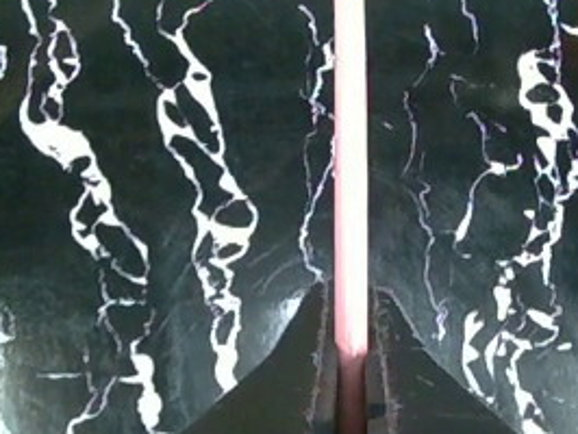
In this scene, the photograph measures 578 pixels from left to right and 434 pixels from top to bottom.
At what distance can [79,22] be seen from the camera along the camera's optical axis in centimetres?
36.5

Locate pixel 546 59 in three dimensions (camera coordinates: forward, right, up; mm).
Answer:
(391, 122, 75)

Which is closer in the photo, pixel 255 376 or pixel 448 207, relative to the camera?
pixel 255 376

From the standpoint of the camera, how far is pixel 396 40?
383mm

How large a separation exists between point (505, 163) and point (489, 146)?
0.011m

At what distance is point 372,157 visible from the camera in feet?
1.225

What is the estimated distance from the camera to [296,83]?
373 millimetres

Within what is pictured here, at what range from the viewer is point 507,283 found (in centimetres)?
37.4

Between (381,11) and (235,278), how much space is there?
0.138 metres

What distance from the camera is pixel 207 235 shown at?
360mm

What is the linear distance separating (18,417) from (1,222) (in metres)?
0.077

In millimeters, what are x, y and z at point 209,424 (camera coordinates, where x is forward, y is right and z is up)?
(89, -8, -21)

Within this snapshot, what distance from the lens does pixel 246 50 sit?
14.67 inches

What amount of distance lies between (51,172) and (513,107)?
0.206 m

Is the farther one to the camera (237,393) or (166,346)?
(166,346)

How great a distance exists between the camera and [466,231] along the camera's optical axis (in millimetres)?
375

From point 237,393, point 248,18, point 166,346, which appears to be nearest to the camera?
point 237,393

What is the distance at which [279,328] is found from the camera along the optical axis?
0.358m

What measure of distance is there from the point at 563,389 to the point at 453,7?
18.2 centimetres

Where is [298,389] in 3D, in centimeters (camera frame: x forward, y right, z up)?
(9.6, 0.1, -1.9)

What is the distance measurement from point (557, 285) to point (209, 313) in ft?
0.512

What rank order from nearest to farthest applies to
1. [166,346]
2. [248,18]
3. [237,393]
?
[237,393] < [166,346] < [248,18]
